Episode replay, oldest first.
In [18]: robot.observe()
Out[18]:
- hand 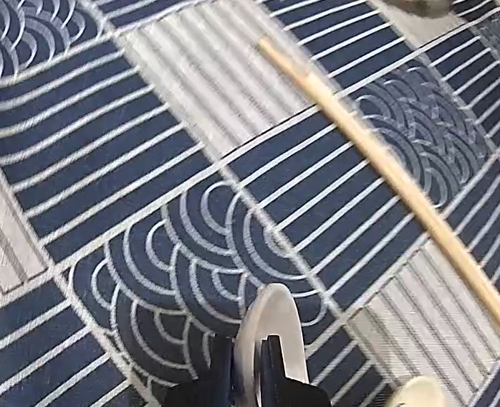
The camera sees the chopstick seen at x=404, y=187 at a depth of 19.0 cm.
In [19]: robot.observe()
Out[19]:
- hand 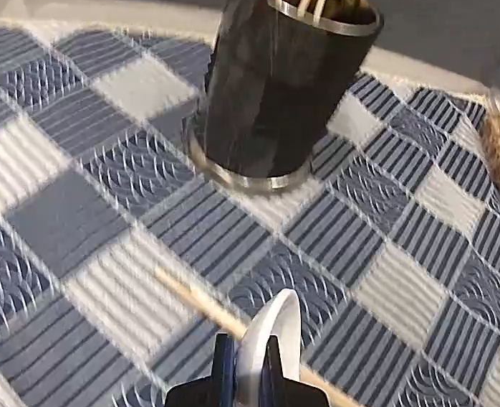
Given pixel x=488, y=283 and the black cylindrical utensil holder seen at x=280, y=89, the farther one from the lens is pixel x=488, y=283.
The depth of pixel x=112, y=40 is 43.1 cm.
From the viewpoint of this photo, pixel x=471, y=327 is 35.0 cm away.
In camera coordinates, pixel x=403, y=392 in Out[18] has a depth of 14.6 cm.
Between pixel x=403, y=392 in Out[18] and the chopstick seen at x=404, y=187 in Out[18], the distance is 8.9 cm.
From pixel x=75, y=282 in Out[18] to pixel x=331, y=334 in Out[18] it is 9.4 cm.
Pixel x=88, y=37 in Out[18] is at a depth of 17.0 cm.
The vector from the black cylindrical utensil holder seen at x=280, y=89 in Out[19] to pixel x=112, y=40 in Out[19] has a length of 24.2 cm.
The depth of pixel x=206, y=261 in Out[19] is 31.2 cm.
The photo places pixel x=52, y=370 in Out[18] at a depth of 12.3 cm.
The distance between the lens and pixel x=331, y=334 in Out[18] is 15.8 cm.
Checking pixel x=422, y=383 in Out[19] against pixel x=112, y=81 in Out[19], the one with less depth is pixel x=422, y=383 in Out[19].
